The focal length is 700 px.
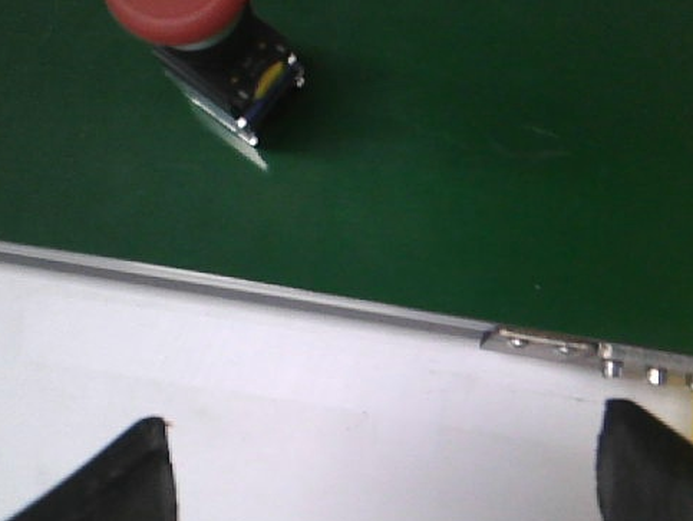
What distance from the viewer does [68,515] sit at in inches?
3.36

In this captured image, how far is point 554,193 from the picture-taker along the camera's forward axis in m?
0.234

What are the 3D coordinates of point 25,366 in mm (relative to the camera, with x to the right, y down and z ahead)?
(-139, 46, 316)

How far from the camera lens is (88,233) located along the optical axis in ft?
0.814

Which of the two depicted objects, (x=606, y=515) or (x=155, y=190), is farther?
(x=155, y=190)

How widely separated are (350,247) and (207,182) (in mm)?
55

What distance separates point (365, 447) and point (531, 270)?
112 millimetres

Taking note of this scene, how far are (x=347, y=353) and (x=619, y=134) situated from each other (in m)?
0.141

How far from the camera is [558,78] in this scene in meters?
0.241

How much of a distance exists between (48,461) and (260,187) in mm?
159

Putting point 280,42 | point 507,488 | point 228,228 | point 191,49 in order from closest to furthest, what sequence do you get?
point 191,49 → point 280,42 → point 228,228 → point 507,488

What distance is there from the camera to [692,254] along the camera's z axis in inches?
8.86

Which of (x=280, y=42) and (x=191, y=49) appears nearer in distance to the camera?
(x=191, y=49)

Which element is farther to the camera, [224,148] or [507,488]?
[507,488]

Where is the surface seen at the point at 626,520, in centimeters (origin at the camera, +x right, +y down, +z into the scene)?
(4.1, 3.8, 10.2)

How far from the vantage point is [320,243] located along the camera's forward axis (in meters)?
0.239

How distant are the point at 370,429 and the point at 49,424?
5.42 inches

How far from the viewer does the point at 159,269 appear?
24.5cm

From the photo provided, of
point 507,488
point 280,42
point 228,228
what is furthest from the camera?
point 507,488

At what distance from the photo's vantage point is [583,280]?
22.7 cm

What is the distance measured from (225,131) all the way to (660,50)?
0.153 m

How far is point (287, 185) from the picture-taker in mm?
244

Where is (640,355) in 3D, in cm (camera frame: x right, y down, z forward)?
(9.4, 3.0, 22.1)
